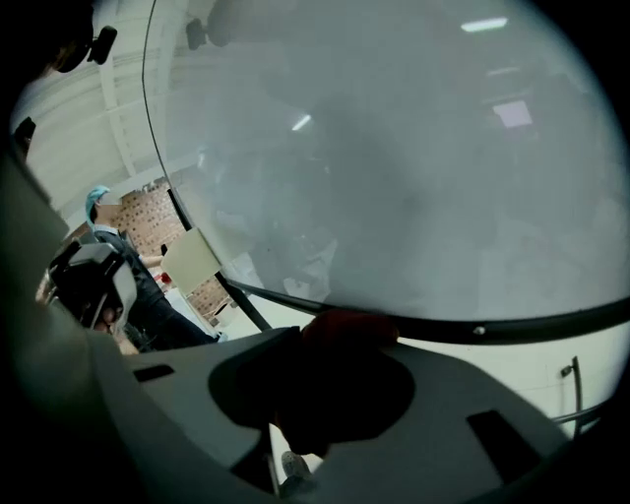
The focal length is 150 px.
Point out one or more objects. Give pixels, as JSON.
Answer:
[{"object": "dark red cloth", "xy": [347, 327]}]

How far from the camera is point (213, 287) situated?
2065 millimetres

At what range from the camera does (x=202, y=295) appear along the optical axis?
1.942 meters

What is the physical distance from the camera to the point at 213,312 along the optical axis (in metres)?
2.011

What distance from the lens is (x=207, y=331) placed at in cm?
147.9

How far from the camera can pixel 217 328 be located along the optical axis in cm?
192.5
